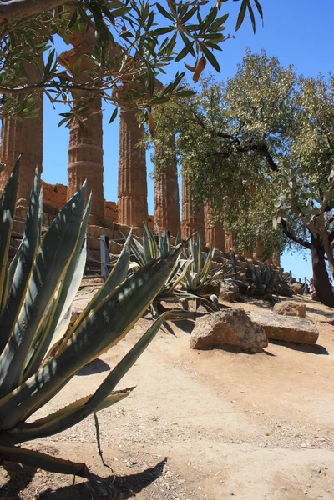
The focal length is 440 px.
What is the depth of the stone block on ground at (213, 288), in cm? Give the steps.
Endpoints: (203, 289), (220, 289)
True size ≈ 30.8 cm
Apparent size = 220 − 203 = 17 px
Depth = focal length × true size / apparent size = 440 × 30.8 / 17 = 797.2 cm
